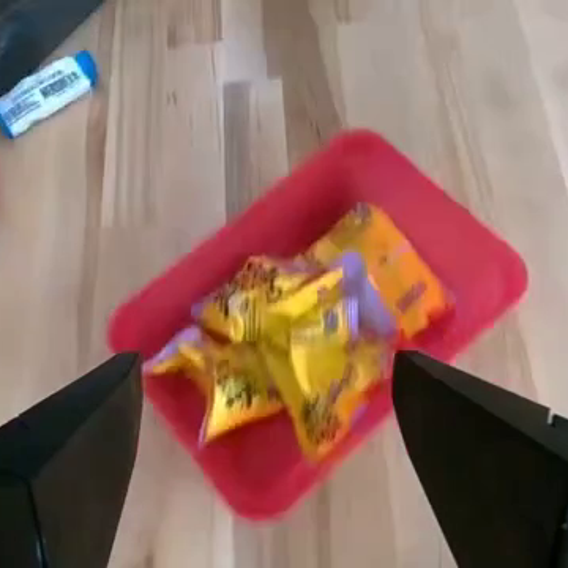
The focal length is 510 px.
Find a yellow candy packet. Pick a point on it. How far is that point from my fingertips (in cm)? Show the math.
Where the fingertips would meet: at (275, 370), depth ≈ 10.9 cm
Yellow candy packet: at (365, 234), depth ≈ 31.4 cm
Forward = object depth − fingertip depth = 31.4 − 10.9 = 20.5 cm
Right of the fingertips ≈ 7.5 cm
Down from the fingertips ≈ -4.9 cm
Distance = √(forward² + right² + down²) = √(20.5² + 7.5² + (-4.9)²) = 22.4 cm
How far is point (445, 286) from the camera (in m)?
0.31
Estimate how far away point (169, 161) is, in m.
0.37
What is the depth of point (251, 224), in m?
0.28
